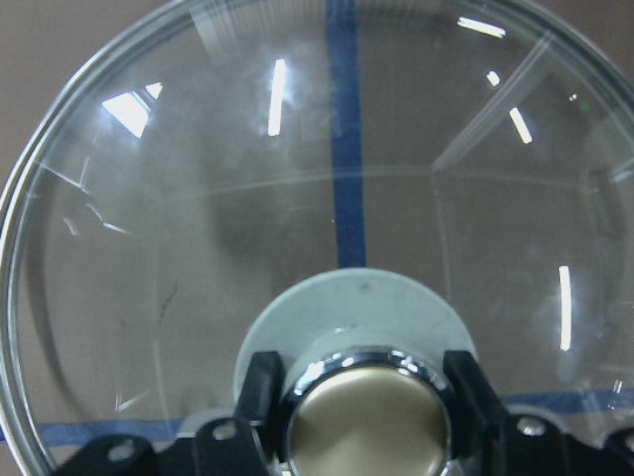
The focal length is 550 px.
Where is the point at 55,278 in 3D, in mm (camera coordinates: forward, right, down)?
(197, -93, 14)

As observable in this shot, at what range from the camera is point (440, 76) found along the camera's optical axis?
0.597 ft

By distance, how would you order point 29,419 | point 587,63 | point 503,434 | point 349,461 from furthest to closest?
point 29,419 > point 587,63 > point 349,461 > point 503,434

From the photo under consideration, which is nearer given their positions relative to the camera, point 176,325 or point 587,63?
point 587,63

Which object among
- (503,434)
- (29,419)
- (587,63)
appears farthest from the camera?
(29,419)

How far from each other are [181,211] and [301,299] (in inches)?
2.62

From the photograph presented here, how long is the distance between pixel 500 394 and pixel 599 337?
0.141ft

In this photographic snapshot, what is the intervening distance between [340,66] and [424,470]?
4.90 inches

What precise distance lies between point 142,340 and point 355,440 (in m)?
0.108

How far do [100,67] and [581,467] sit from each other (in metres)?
0.173

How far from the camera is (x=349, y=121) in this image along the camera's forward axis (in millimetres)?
185

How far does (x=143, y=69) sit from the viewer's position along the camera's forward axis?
18.0cm

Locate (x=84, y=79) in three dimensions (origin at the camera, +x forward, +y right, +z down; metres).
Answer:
(0.179, -0.075, -0.051)

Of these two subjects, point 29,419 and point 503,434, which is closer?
point 503,434

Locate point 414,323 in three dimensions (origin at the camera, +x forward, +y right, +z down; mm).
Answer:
(147, 26, 23)

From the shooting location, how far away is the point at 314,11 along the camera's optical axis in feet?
0.576

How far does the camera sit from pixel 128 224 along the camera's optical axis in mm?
194

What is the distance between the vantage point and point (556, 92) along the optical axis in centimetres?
18.2

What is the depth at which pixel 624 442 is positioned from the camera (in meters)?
0.101

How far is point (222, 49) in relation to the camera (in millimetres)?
178

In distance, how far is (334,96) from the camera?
183 millimetres

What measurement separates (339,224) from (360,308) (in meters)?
0.054

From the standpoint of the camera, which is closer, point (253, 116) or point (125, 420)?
point (253, 116)
